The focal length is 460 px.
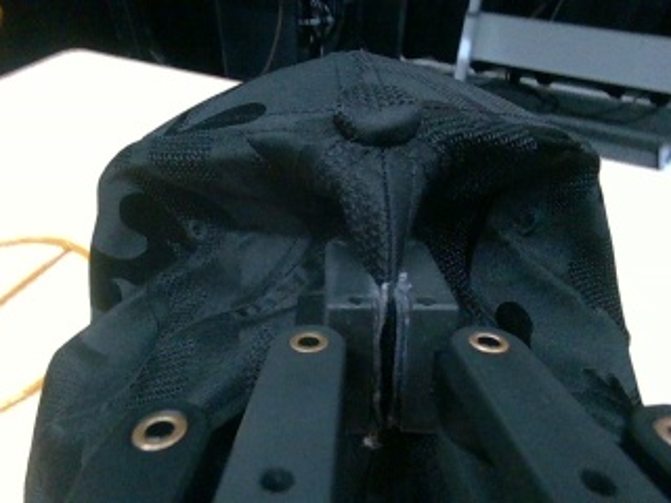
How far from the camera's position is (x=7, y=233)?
0.36 meters

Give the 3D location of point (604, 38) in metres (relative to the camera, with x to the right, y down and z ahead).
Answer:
(0.826, -0.654, 1.404)

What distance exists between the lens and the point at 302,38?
1649mm

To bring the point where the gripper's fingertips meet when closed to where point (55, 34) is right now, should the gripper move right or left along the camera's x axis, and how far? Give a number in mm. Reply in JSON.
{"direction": "left", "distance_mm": 880}

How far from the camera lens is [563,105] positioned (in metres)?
1.82

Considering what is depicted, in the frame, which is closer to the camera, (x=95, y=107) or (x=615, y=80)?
(x=95, y=107)

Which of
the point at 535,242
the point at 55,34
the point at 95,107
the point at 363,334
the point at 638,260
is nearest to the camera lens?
the point at 363,334

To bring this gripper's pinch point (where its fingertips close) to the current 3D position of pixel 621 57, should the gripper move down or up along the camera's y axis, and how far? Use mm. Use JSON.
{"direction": "up", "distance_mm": 607}

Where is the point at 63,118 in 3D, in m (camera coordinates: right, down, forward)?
(-0.309, -0.151, 0.508)

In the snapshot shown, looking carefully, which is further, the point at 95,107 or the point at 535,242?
the point at 95,107

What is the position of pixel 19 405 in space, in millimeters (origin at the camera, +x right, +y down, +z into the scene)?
(-180, 88, 255)

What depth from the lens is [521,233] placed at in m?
0.12

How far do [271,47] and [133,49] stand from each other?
1.498 feet

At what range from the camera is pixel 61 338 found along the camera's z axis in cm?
28.8

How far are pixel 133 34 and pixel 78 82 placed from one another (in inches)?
40.37

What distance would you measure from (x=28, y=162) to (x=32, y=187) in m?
0.05

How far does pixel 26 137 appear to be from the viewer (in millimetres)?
477

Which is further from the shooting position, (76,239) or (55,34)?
(55,34)

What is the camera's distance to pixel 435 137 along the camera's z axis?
0.314 feet

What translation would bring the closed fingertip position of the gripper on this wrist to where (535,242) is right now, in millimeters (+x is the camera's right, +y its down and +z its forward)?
(45, -9, 6)

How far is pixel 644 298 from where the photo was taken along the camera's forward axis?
32.4 cm

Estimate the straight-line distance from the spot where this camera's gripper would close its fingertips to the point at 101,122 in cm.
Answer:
49.6

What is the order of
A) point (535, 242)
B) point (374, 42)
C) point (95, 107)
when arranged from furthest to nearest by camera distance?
point (374, 42)
point (95, 107)
point (535, 242)

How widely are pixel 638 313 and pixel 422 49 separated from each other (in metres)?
1.74

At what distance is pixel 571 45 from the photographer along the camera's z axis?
4.757 feet

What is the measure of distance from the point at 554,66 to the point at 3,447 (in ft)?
5.61

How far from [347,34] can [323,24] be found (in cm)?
10.0
